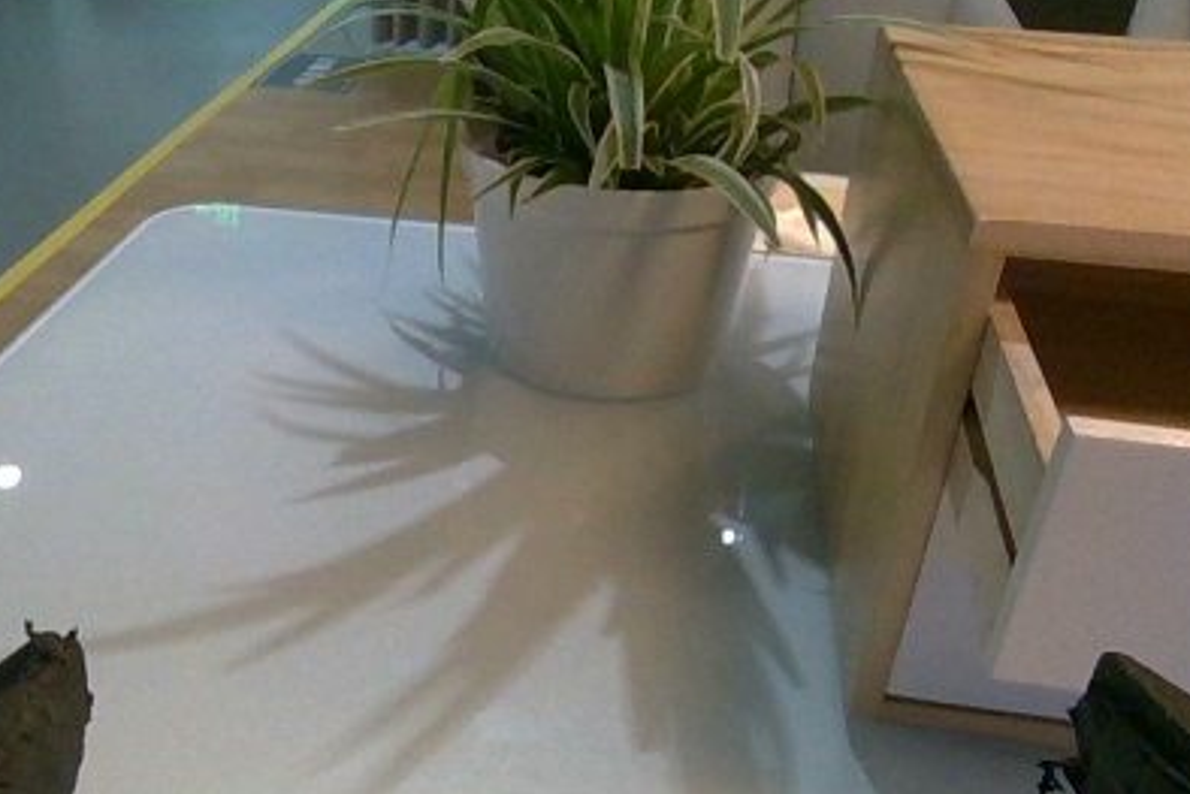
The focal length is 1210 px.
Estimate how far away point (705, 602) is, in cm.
53.4
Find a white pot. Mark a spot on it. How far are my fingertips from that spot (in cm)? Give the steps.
Where the fingertips would meet: pixel (566, 684), depth ~ 10.2 cm
White pot: pixel (614, 267), depth ~ 62.3 cm
Ahead = object depth - fingertip depth = 62.3 - 10.2 = 52.1 cm
Right of the fingertips ~ 7.0 cm
Down from the fingertips ~ -10.6 cm
Total distance = sqrt(ahead**2 + right**2 + down**2) = sqrt(52.1**2 + 7.0**2 + (-10.6)**2) = 53.6 cm
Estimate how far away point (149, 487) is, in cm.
60.8
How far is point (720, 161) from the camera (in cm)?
56.7
